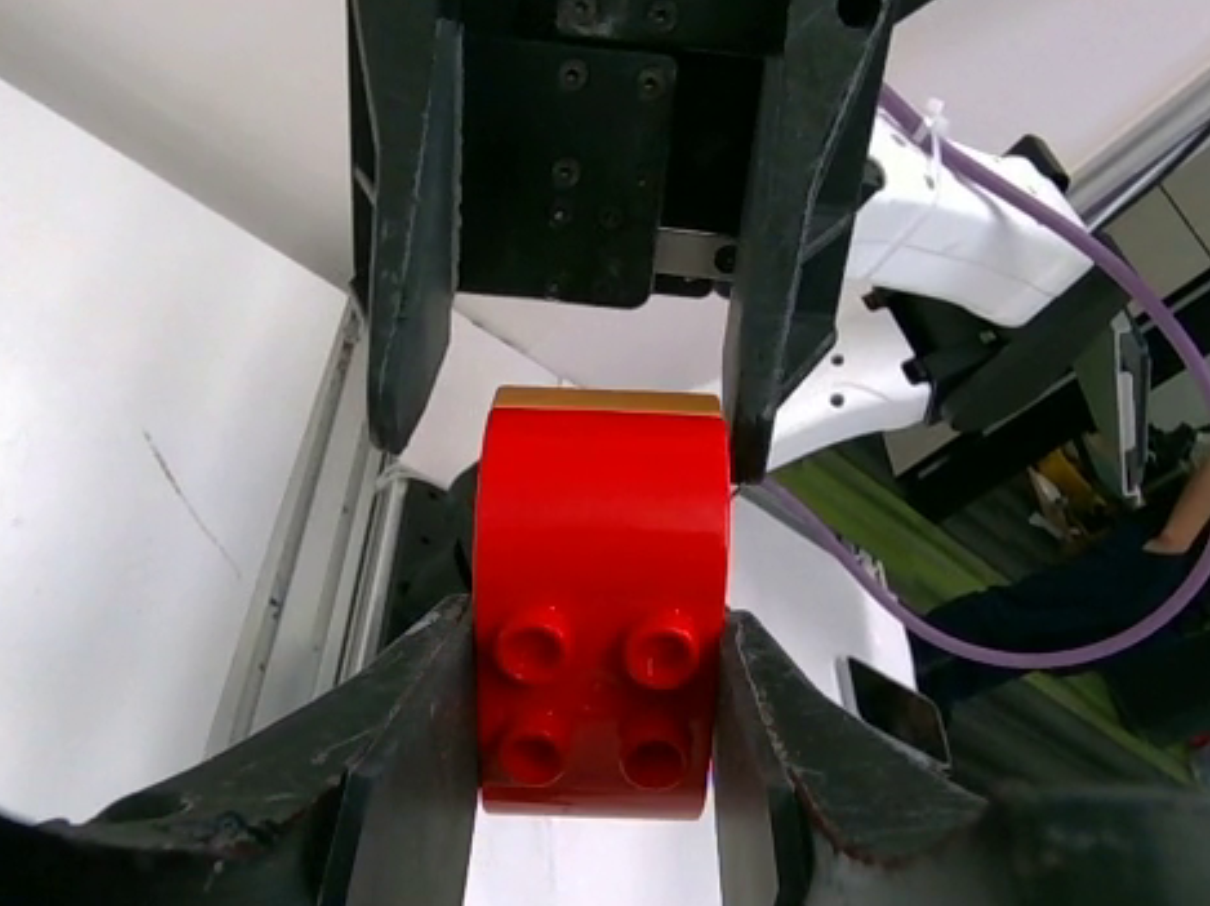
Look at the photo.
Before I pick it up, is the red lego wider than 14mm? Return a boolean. True
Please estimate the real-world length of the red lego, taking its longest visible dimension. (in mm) 58
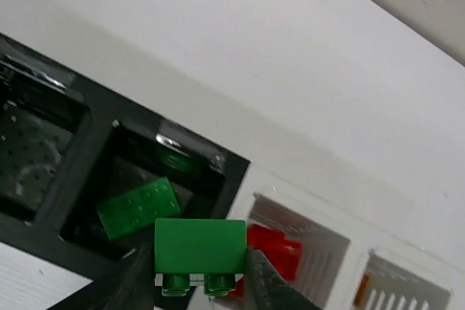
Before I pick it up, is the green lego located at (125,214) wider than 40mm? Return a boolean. False
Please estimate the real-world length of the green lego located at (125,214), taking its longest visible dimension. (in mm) 63
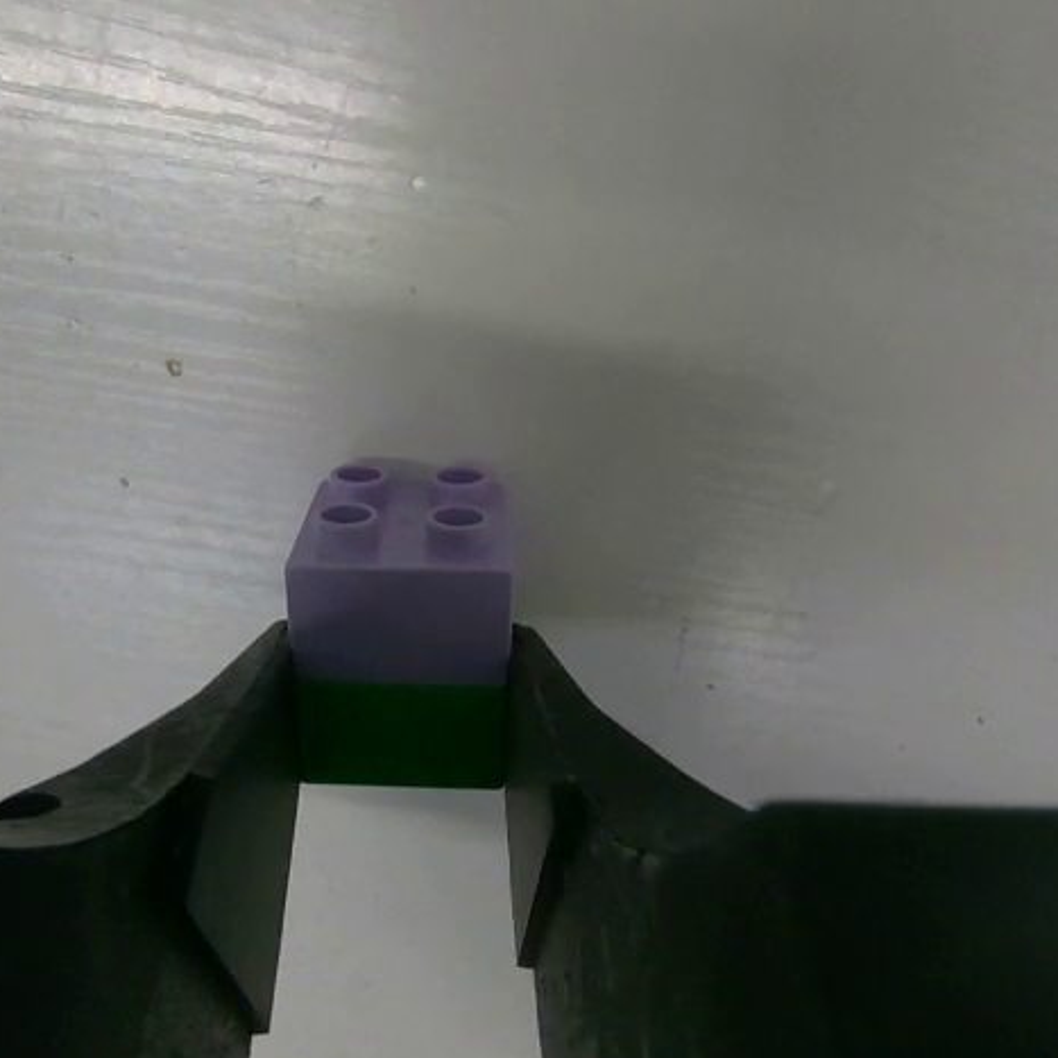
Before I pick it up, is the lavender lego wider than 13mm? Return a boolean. True
